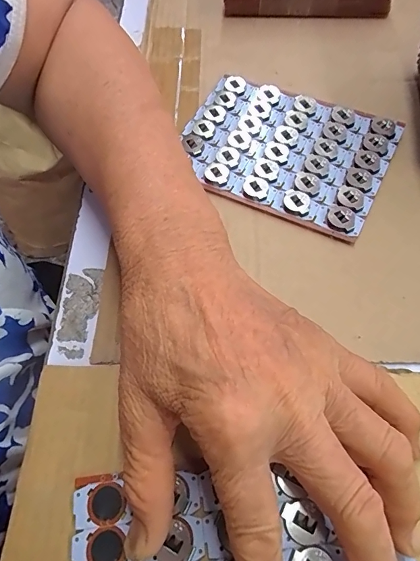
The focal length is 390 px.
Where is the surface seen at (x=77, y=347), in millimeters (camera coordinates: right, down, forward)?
(-77, 39, 226)

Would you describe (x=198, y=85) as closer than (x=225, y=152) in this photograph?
No

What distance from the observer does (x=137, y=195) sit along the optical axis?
0.19 m

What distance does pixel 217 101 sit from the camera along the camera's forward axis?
307mm

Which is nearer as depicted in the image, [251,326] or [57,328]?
[251,326]

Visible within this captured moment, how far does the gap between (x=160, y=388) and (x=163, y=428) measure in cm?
2.3

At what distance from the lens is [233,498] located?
0.461ft

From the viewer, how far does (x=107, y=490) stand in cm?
18.5

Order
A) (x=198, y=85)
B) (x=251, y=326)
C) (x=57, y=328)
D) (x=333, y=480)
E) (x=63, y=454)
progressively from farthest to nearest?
(x=198, y=85) → (x=57, y=328) → (x=63, y=454) → (x=251, y=326) → (x=333, y=480)

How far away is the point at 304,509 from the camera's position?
0.574 feet

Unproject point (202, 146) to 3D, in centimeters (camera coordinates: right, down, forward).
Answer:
(-0.6, -9.9, 28.6)

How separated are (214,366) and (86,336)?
0.369 feet

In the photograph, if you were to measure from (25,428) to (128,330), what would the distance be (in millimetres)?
132

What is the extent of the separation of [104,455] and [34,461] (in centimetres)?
3.6

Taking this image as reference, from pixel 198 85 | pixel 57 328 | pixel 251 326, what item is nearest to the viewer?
pixel 251 326

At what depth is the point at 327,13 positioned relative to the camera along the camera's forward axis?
0.36 metres

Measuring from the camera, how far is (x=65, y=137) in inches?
9.69

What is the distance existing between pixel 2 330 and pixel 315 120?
258 mm

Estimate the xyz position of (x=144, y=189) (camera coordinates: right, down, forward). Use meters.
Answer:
(-0.031, -0.044, 0.187)

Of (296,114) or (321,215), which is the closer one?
(321,215)

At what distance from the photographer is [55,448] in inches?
7.82

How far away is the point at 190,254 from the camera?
17.6 cm

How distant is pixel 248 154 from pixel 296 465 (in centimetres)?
21.1
